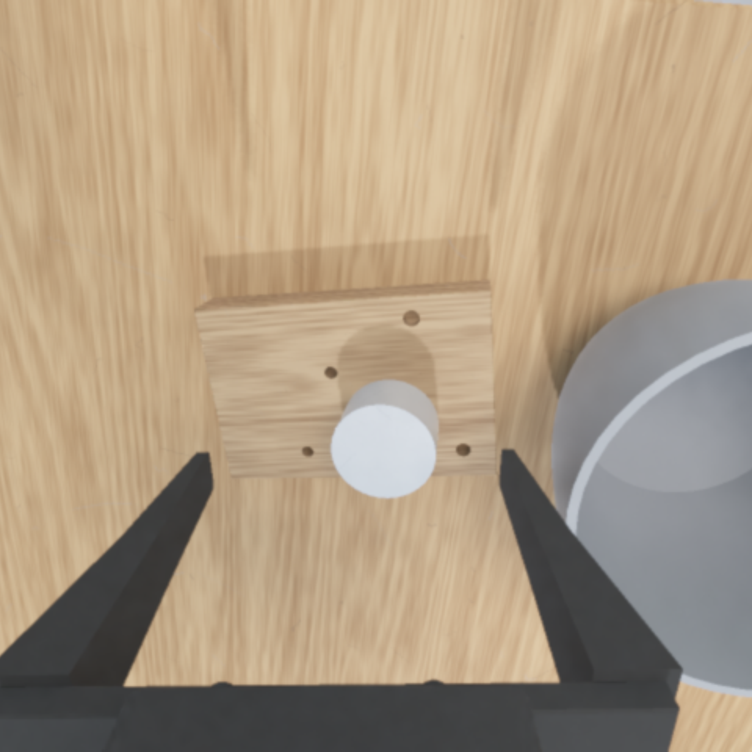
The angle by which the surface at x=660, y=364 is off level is 90°.
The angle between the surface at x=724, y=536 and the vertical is 16°.
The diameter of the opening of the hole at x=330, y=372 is 0.6 centimeters.
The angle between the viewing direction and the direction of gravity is 23°.
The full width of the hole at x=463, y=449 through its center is 0.6 centimeters.
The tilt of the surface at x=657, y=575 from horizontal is 83°.
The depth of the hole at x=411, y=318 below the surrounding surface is 0.6 centimeters.
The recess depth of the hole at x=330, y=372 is 0.8 centimeters.
